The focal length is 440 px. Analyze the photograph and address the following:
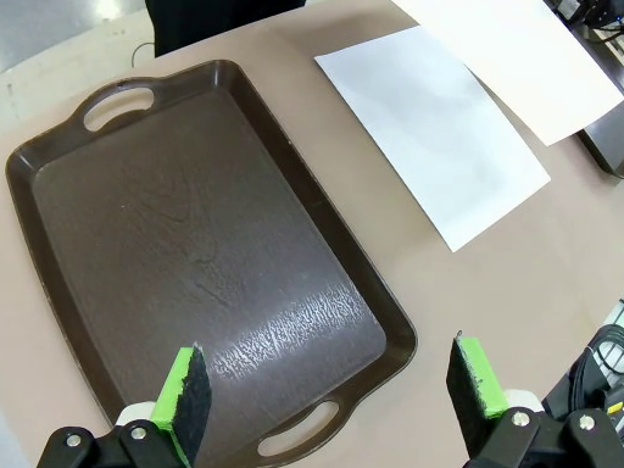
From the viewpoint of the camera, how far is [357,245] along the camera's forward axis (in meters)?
0.43

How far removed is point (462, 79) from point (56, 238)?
1.821 ft

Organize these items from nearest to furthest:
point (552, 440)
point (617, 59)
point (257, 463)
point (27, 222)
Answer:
point (552, 440), point (257, 463), point (27, 222), point (617, 59)

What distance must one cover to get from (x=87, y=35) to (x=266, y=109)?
148.2 centimetres

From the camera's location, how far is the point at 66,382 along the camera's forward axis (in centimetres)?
35.7

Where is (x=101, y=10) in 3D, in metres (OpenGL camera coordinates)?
(-0.886, 0.929, -1.538)

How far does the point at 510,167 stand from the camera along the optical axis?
543 millimetres

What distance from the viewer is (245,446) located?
1.204 ft

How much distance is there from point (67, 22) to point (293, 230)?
5.507 ft

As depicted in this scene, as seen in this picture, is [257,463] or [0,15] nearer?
[257,463]

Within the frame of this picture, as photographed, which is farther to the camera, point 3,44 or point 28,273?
point 3,44

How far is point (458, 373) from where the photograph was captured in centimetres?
12.3

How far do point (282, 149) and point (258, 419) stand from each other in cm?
27.2

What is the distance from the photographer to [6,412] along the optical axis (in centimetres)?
33.2

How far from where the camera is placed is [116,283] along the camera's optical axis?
39.2 cm

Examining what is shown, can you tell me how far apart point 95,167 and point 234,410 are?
0.927 feet

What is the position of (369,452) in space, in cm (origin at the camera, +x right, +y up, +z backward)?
(5.6, -21.3, -39.1)

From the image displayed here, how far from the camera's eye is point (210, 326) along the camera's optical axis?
15.69 inches

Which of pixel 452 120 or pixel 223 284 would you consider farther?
pixel 452 120

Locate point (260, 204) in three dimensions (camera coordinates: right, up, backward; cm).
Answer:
(-5.3, 3.0, -44.8)

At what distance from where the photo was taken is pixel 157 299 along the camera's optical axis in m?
0.40

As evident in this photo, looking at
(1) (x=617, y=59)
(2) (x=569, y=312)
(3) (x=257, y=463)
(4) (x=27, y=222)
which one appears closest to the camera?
(3) (x=257, y=463)

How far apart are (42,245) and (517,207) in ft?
1.80
